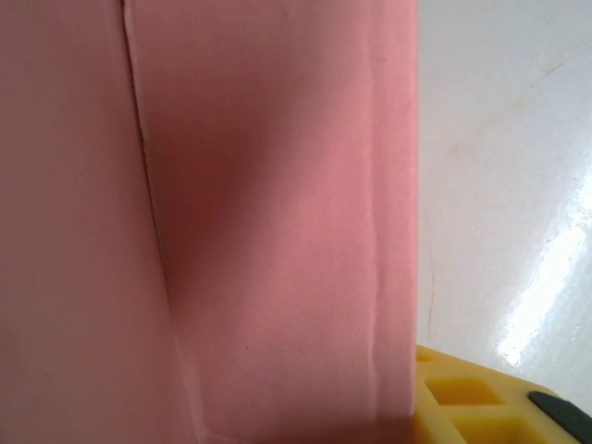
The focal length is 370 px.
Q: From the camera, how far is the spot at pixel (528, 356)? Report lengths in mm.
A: Looks like 154 mm.
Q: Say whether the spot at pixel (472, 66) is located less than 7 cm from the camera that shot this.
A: No
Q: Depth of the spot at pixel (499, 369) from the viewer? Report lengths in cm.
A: 15.7 cm.
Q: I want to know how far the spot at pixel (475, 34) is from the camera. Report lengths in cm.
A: I'd say 14.2 cm.
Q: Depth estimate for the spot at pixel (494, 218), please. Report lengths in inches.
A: I'd say 5.9 in.
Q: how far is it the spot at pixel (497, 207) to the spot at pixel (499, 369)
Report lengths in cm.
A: Best guess: 7.1 cm.
